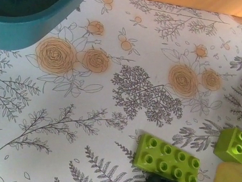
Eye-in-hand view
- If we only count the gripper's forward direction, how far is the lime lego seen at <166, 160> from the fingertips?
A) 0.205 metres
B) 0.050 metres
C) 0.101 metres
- C
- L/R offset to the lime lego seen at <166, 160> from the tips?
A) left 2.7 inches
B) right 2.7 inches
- B
